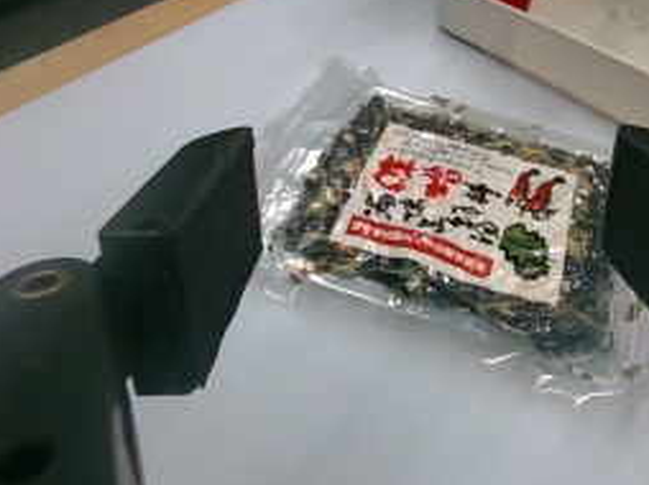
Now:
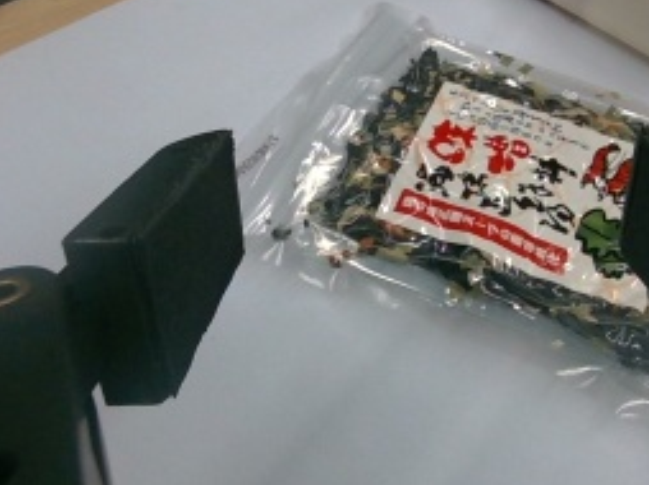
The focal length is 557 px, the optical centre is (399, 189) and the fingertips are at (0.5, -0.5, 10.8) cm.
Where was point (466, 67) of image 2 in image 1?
[408, 110]
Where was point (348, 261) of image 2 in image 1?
[307, 277]
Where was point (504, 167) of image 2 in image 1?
[439, 192]
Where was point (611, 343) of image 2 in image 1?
[528, 332]
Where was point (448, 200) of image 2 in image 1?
[391, 222]
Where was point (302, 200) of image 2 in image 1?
[267, 228]
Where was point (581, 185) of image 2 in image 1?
[505, 204]
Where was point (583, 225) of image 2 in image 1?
[506, 238]
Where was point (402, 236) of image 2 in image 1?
[352, 254]
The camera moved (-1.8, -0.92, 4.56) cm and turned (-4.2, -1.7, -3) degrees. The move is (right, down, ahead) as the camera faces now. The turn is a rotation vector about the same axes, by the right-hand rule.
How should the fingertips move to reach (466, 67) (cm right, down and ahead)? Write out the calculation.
Same point in image 1: (408, 110)
Lens distortion: small
Without the rotation = (408, 110) rotated by (4.2, 1.7, 3) degrees = (430, 69)
Parallax in x = 430 - 466 = -36 px
Pixels from centre = 430 - 399 = 31 px
Depth = (focal length * move right - pixels from centre * move ahead) / parallax = (557 * (-1.8) - 31 * 4.56) / (-36) = (-1002.6 - 141.36) / (-36) = -1143.96 / (-36) = 31.8 cm
Right of the camera = (x - centre x) * depth / focal length = (466 - 399) * 31.8 / 557 = 3.8 cm
Down from the camera = (y - centre y) * depth / focal length = (67 - 189) * 31.8 / 557 = -7.0 cm
Offset = (right, down, depth) - fingertips = (3.8, -7.0, 31.8) - (0.5, -0.5, 10.8) = (3.3, -6.5, 21.0) cm
Is that point where the fingertips would close? no
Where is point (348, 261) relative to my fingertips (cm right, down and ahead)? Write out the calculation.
Same point in image 1: (307, 277)
Lens distortion: small
Without the rotation = (307, 277) rotated by (4.2, 1.7, 3) degrees = (321, 231)
Parallax in y = 231 - 261 = -30 px
Pixels from centre = 231 - 189 = 42 px
Depth = (focal length * move down - pixels from centre * move ahead) / parallax = (557 * (-0.92) - 42 * 4.56) / (-30) = (-512.44 - 191.52) / (-30) = -703.96 / (-30) = 23.5 cm
Right of the camera = (x - centre x) * depth / focal length = (348 - 399) * 23.5 / 557 = -2.2 cm
Down from the camera = (y - centre y) * depth / focal length = (261 - 189) * 23.5 / 557 = 3.0 cm
Offset = (right, down, depth) - fingertips = (-2.2, 3.0, 23.5) - (0.5, -0.5, 10.8) = (-2.7, 3.5, 12.7) cm
Is that point where the fingertips would close? no
